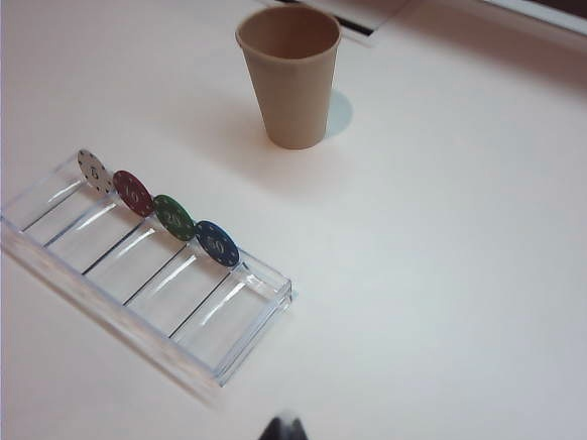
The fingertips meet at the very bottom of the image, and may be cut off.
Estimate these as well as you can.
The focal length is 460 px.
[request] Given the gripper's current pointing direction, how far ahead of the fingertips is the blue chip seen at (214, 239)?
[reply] Roughly 7.8 inches
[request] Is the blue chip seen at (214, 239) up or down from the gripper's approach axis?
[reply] Down
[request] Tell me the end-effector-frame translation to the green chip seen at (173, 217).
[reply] Left: 4.1 inches, down: 2.8 inches and forward: 8.6 inches
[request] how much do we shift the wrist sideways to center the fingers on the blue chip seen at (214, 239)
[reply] Left: 2.8 inches
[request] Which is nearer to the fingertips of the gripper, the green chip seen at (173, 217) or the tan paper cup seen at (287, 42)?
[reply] The green chip
